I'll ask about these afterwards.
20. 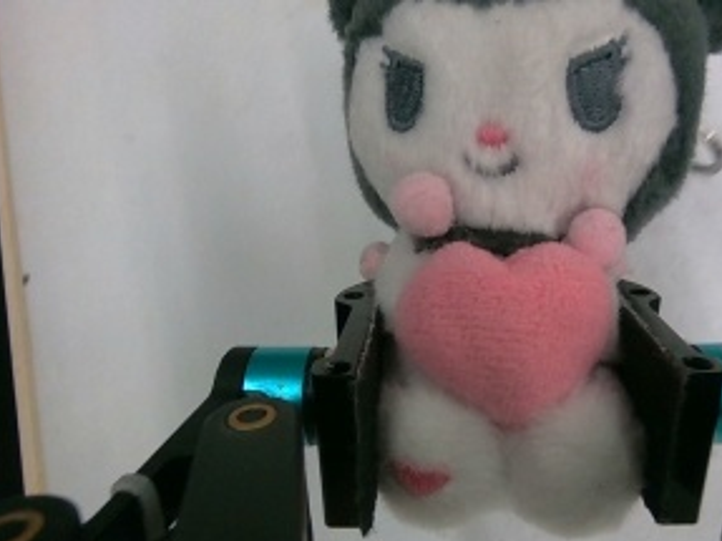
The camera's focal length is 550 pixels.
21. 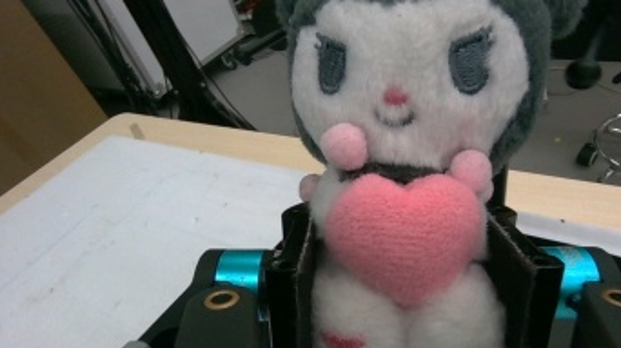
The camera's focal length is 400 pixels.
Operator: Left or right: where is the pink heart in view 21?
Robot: right
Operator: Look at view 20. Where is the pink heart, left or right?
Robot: right
